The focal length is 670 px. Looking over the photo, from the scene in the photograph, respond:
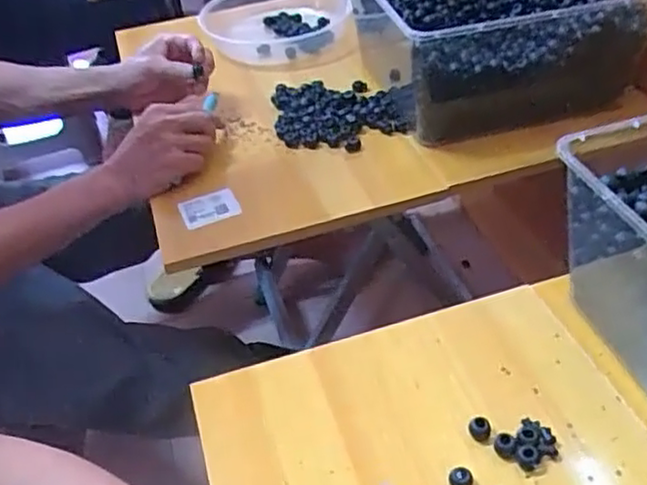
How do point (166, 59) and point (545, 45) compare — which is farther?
point (166, 59)

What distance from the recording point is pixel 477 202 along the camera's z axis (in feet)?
4.47

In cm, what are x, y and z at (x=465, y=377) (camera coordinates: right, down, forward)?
(10.8, 10.3, 50.8)

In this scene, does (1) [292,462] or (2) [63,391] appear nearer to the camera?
(1) [292,462]

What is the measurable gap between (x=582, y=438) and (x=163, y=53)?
624 millimetres

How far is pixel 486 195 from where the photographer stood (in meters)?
1.35

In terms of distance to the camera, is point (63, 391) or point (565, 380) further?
point (63, 391)

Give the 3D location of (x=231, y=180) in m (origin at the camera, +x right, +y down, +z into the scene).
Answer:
(-0.104, -0.071, 0.756)

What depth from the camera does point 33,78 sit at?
33.53 inches

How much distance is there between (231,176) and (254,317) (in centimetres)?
56.4

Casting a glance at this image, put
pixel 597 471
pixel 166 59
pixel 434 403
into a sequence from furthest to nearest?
pixel 166 59, pixel 434 403, pixel 597 471

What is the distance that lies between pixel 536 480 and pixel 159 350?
1.528ft

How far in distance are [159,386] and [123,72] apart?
0.39m

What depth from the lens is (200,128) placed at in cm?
73.3

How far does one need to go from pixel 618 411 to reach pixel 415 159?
0.37 metres

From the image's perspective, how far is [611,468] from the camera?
0.45 meters

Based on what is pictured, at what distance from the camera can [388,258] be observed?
1.27 meters

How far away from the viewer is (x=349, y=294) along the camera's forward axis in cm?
121.5

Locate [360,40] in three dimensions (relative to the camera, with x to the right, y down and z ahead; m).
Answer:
(0.051, -0.276, 0.913)

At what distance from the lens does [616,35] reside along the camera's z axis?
721 mm

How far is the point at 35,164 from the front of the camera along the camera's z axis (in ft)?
5.47

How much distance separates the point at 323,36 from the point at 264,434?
2.071 feet

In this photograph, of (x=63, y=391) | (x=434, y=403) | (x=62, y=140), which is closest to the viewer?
(x=434, y=403)
